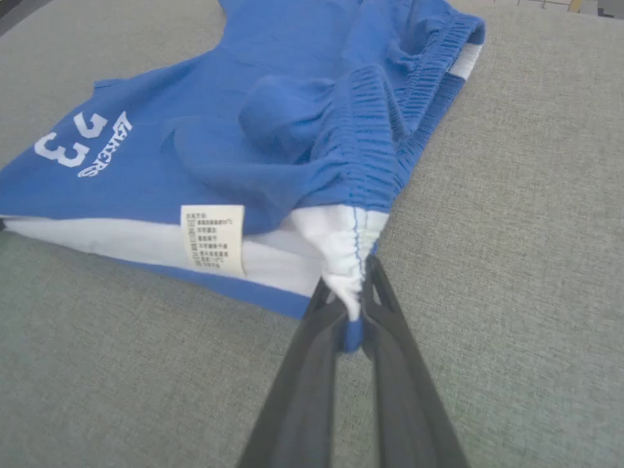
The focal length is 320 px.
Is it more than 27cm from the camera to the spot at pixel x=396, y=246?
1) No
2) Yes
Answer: 1
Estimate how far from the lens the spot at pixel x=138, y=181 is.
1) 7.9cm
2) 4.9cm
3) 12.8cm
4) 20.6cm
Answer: 4
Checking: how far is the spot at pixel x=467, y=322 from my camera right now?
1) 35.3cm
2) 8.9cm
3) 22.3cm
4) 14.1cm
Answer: 4
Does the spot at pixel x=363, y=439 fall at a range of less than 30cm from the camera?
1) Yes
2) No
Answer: 1
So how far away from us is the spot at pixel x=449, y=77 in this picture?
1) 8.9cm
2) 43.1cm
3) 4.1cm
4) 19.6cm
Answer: 4
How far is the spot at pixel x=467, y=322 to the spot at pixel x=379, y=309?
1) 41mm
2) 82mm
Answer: 2
